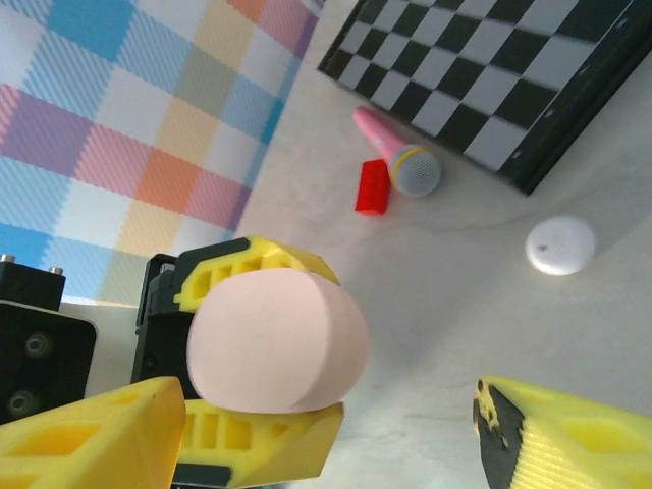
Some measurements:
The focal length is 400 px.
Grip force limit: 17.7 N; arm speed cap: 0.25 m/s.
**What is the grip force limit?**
The grip force limit is 17.7 N.

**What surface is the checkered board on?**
It is on a pale, light grey surface with a faint marbled look.

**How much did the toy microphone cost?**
The photo can't show what the toy microphone cost.

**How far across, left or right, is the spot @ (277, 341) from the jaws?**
Left: 0.013 meters.

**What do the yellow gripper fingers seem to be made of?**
They seem to be made of plastic or a similar flexible material.

